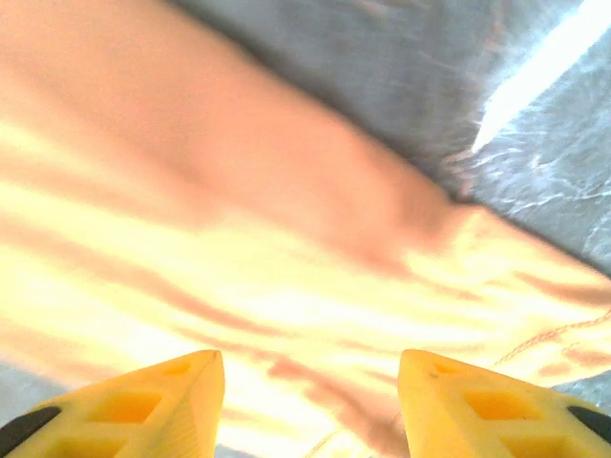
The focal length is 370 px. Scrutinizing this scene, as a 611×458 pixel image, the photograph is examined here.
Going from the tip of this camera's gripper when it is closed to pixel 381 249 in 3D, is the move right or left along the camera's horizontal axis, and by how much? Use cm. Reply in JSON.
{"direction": "right", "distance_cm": 2.3}

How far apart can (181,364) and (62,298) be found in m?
0.132

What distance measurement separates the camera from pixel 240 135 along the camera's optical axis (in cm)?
10.3

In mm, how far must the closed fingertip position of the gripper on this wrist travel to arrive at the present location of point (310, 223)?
44

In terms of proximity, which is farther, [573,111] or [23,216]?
[23,216]

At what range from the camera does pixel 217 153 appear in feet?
0.355

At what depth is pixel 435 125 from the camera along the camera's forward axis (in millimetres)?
91

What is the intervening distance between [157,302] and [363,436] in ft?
0.437

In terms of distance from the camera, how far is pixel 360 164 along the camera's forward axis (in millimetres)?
102

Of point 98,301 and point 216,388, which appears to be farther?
point 98,301

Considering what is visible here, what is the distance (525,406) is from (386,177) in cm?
6.1

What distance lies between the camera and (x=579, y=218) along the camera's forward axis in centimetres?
10.1

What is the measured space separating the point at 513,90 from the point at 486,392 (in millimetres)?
65

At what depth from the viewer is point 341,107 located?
93 mm

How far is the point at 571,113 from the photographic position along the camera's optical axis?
8.4 centimetres

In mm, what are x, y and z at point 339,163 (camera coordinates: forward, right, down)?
(103, 8, -17)

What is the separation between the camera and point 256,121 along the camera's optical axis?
99 millimetres

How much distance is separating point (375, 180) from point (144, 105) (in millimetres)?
67

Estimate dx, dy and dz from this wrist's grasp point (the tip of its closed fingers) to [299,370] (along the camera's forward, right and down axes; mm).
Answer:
(87, -5, 35)

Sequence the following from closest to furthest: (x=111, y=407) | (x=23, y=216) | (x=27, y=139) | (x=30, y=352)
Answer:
(x=111, y=407)
(x=27, y=139)
(x=23, y=216)
(x=30, y=352)

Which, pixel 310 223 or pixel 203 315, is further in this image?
pixel 203 315

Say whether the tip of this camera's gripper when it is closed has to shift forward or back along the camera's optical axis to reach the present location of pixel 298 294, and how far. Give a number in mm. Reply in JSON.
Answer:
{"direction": "forward", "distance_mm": 49}

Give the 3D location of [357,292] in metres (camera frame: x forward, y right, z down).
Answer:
(0.135, 0.017, 0.024)

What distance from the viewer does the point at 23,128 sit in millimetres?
115

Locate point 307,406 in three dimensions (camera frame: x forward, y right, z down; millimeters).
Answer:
(201, -1, 98)

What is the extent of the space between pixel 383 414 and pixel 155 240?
145 mm

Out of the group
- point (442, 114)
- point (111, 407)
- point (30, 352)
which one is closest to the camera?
point (111, 407)
